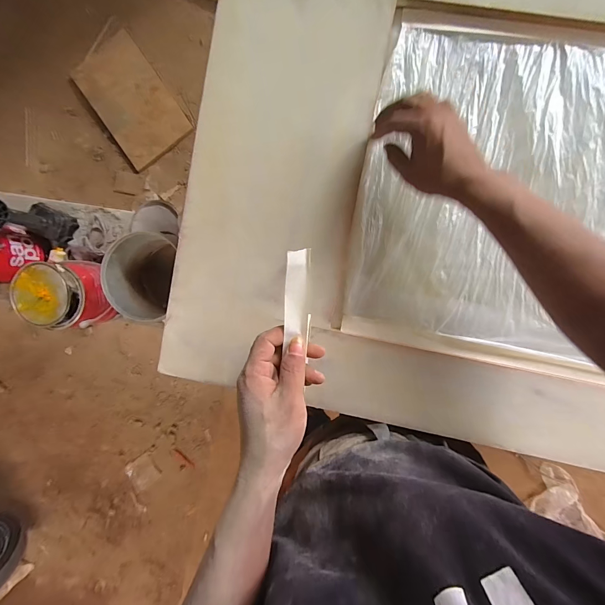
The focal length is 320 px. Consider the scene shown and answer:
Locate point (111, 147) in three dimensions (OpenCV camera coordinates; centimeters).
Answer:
(-84.9, -68.9, 140.5)

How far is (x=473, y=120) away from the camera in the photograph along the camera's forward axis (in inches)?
16.35

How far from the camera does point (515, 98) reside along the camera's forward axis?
407 millimetres

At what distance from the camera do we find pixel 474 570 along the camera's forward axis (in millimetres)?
187

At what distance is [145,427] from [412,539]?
159.1 centimetres

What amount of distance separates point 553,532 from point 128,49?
187.2 centimetres

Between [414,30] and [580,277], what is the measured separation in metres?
0.376

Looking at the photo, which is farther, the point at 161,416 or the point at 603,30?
the point at 161,416

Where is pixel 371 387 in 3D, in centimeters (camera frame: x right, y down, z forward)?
(9.5, 11.7, 43.4)

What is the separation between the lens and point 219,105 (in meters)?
0.419

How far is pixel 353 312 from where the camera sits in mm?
439

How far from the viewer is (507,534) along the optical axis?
7.82 inches

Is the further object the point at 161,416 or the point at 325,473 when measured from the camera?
the point at 161,416

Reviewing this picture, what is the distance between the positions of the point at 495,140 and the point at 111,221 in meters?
0.877

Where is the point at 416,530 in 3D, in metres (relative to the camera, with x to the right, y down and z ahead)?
(0.083, 0.165, 0.229)

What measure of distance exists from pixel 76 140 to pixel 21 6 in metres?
0.693

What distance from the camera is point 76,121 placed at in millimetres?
1399

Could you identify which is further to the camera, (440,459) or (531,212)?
(440,459)

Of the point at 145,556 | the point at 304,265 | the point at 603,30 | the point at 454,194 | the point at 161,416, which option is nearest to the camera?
the point at 304,265

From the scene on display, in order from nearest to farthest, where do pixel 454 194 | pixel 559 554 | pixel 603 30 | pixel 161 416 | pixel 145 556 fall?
pixel 559 554
pixel 454 194
pixel 603 30
pixel 161 416
pixel 145 556

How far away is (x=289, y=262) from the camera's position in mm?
288

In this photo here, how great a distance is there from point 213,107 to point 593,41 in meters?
0.491

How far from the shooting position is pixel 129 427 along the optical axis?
1.508 metres
